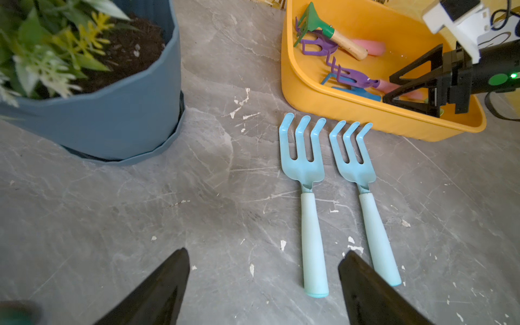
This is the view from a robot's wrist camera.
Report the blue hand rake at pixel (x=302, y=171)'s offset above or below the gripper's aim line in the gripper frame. Move 41 millimeters down.
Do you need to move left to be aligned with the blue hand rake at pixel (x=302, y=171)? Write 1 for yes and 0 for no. 0
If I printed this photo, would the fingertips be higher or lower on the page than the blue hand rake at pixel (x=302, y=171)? In the photo, the fingertips appear lower than the blue hand rake at pixel (x=302, y=171).
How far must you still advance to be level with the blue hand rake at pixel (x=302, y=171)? 153 millimeters ahead.
